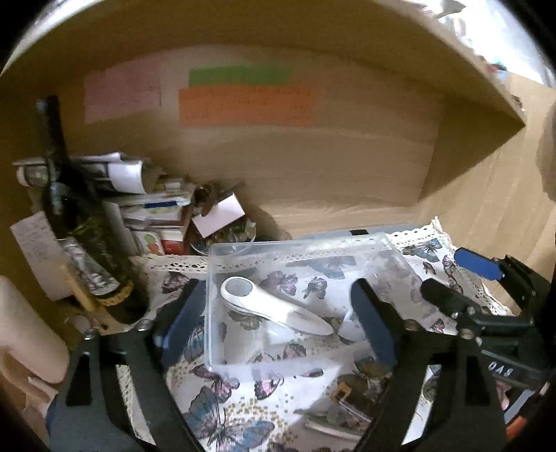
Would the surface at <325, 341> be more than 20 inches from the camera in this shot?
no
Give me the depth of the surface at <435, 194>. In inches, please.
15.6
Out of the surface at <364, 131> and the surface at <412, 188>, which one is the farther away?
surface at <412, 188>
Let me know the depth of the surface at <256, 236>. In inches, please.
16.5
Work out how far the surface at <356, 150> is from the camera's viewpoint. In inches, please.
14.2
